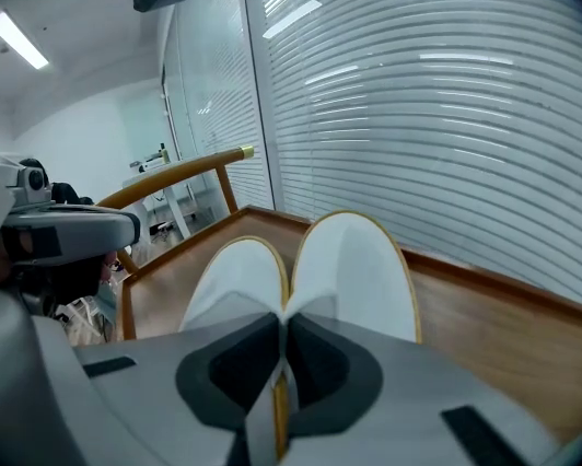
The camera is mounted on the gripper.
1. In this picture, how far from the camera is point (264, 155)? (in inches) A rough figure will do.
20 inches.
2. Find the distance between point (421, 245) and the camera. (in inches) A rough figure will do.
12 inches.
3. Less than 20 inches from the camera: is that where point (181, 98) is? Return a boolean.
False
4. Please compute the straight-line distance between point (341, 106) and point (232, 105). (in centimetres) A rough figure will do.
48 centimetres.
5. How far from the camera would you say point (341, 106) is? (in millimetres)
296 millimetres.
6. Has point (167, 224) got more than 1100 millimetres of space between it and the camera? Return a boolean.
True
